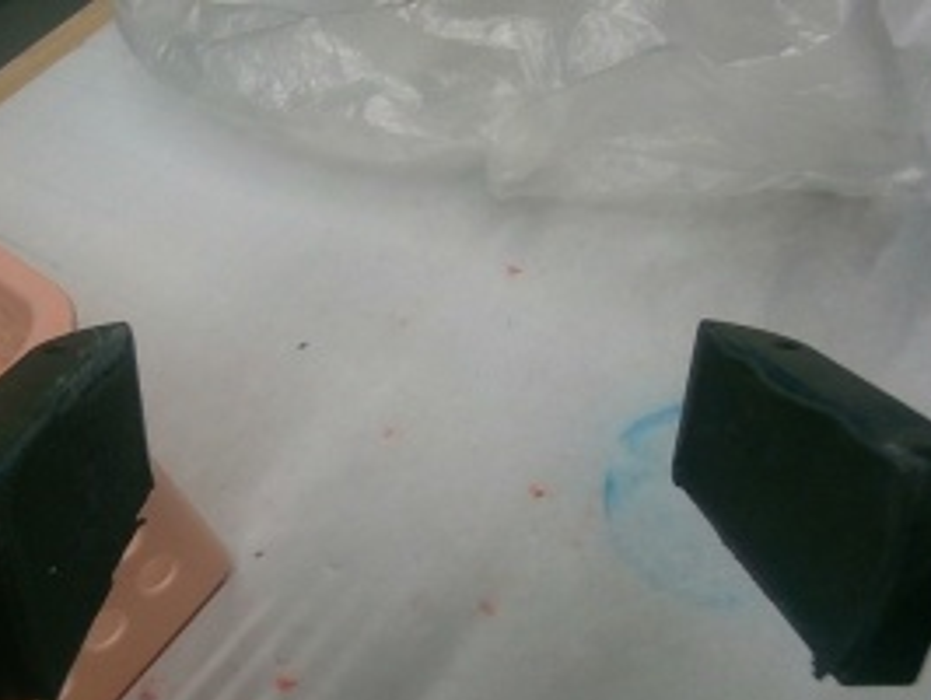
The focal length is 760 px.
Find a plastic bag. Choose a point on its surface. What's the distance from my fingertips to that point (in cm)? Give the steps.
Where the fingertips would meet: pixel (409, 388), depth ≈ 10.8 cm
Plastic bag: pixel (607, 96), depth ≈ 24.8 cm
Forward = object depth - fingertip depth = 24.8 - 10.8 = 14.0 cm
Right of the fingertips ≈ 7.1 cm
Down from the fingertips ≈ -10.2 cm
Straight-line distance = sqrt(forward^2 + right^2 + down^2) = sqrt(14.0^2 + 7.1^2 + (-10.2)^2) = 18.7 cm
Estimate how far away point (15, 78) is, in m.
0.451
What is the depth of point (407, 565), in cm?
16.9
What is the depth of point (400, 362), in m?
0.205
